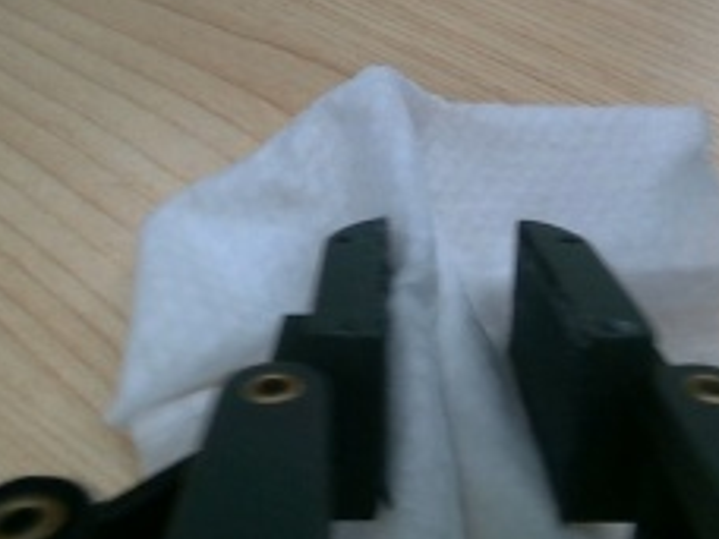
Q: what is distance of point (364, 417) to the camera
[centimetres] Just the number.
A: 7.6
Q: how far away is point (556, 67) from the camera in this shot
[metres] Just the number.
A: 0.142
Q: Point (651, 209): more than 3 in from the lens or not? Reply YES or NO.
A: YES
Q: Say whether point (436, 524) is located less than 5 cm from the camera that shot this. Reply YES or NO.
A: NO
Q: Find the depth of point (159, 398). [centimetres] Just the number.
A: 9.3
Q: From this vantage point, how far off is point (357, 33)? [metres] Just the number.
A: 0.148
